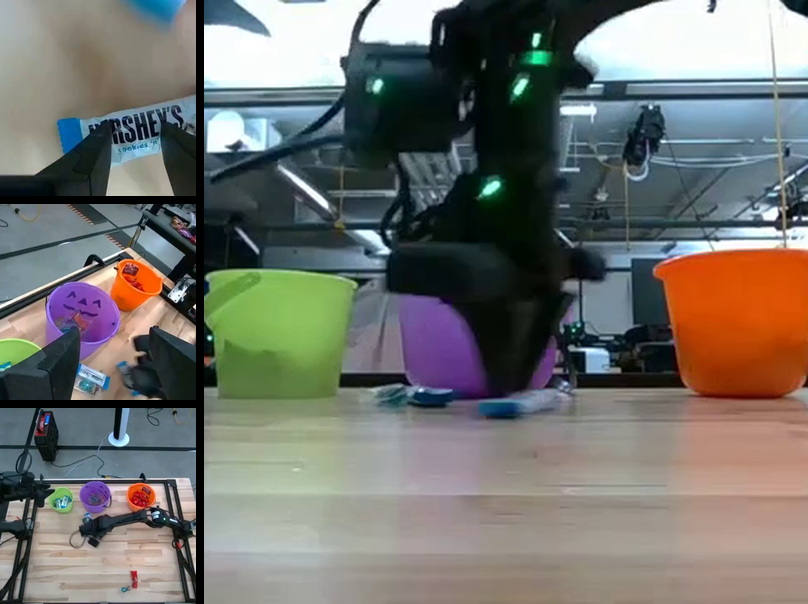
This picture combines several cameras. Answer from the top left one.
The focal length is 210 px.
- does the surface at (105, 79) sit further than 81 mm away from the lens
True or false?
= true
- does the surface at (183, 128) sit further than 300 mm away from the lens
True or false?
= false
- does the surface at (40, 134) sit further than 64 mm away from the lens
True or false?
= true
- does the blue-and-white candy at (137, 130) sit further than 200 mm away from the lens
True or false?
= false
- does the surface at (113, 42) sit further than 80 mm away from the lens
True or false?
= true
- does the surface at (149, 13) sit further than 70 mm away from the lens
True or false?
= true
